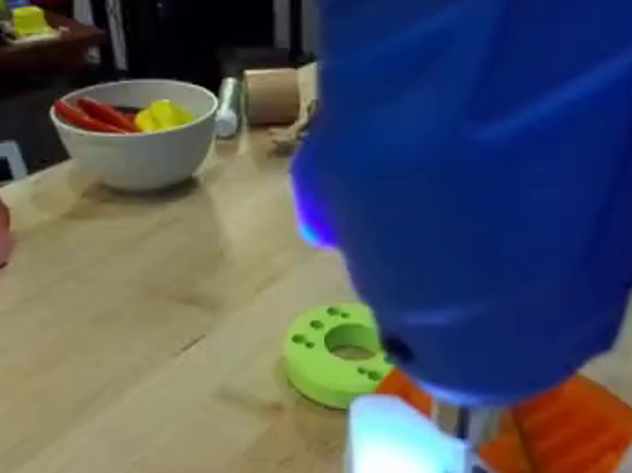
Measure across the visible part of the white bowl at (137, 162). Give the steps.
Real size: about 13.5 cm
Opposite edges: (59, 135), (212, 135)
Size in the image = 212 - 59 = 153 px
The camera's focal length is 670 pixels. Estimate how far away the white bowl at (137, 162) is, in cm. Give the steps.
Depth = focal length * real size / size in the image = 670 * 13.5 / 153 = 59.1 cm
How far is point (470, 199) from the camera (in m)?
0.084
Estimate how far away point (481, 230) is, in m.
0.087
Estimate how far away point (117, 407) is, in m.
0.408
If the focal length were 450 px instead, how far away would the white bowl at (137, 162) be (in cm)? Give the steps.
Depth = focal length * real size / size in the image = 450 * 13.5 / 153 = 39.7 cm
